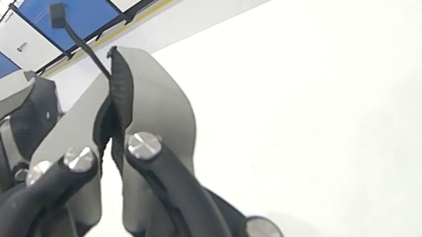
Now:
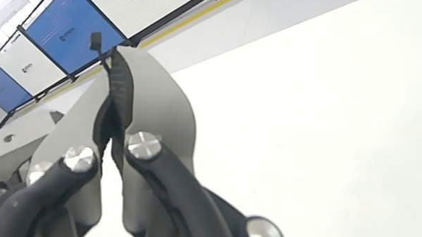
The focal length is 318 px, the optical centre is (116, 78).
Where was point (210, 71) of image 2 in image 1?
[207, 42]
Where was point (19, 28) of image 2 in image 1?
[12, 6]
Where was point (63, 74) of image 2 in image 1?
[59, 52]
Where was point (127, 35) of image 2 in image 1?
[122, 9]
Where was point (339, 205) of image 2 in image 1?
[343, 176]
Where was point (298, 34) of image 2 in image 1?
out of view
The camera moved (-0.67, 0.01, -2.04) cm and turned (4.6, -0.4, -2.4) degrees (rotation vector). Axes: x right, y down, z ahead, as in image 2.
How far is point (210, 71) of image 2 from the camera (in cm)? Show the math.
Match in image 1: (207, 42)
Lens distortion: small
With the camera's turn undone = (207, 42) rotated by (-4.6, 0.4, 2.4) degrees = (210, 71)
Shift in x = 210 - 210 = 0 px, too small to triangulate
Depth by eye ≈ 61.0 cm
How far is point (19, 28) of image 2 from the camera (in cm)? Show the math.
Match in image 1: (12, 6)
Lens distortion: small
With the camera's turn undone = (12, 6) rotated by (-4.6, 0.4, 2.4) degrees = (19, 28)
Shift in x = 19 - 19 = 0 px, too small to triangulate
Depth by eye ≈ 385.3 cm
